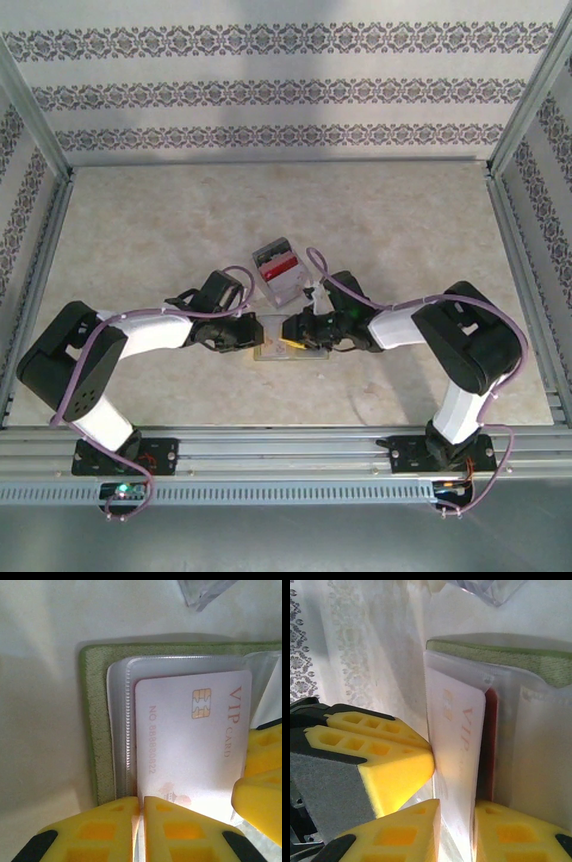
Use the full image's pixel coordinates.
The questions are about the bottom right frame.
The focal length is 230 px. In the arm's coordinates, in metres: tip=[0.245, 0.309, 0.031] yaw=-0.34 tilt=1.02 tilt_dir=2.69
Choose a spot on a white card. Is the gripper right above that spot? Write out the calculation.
White card: pixel (454, 738)
Spot straight below the gripper: (466, 806)
Offset right in the image: about -0.011 m
Offset up in the image: about 0.027 m
Image right, in the arm's axes = (cos(yaw), sin(yaw)) = (cos(-0.34), sin(-0.34)) = (0.943, -0.333)
Image up, in the arm's axes = (-sin(yaw), cos(yaw)) = (0.333, 0.943)
Move = offset right * image right + offset up * image up = -0.011 * (0.943, -0.333) + 0.027 * (0.333, 0.943) = (-0.001, 0.029) m
Target = tip + move = (0.245, 0.309) + (-0.001, 0.029) = (0.244, 0.338) m
Length of the move = sqrt((-0.001)^2 + 0.029^2) = 0.029 m
Lined up (within 0.02 m)? 0.029 >= 0.02, so no
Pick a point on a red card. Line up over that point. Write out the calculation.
Red card: pixel (490, 738)
Spot straight below the gripper: (466, 806)
Offset right in the image: about 0.001 m
Offset up in the image: about 0.029 m
Image right, in the arm's axes = (cos(yaw), sin(yaw)) = (cos(-0.34), sin(-0.34)) = (0.943, -0.333)
Image up, in the arm's axes = (-sin(yaw), cos(yaw)) = (0.333, 0.943)
Move = offset right * image right + offset up * image up = 0.001 * (0.943, -0.333) + 0.029 * (0.333, 0.943) = (0.011, 0.027) m
Target = tip + move = (0.245, 0.309) + (0.011, 0.027) = (0.256, 0.336) m
Length of the move = sqrt(0.011^2 + 0.027^2) = 0.029 m
Lined up before moving (within 0.02 m)? 0.029 >= 0.02, so no
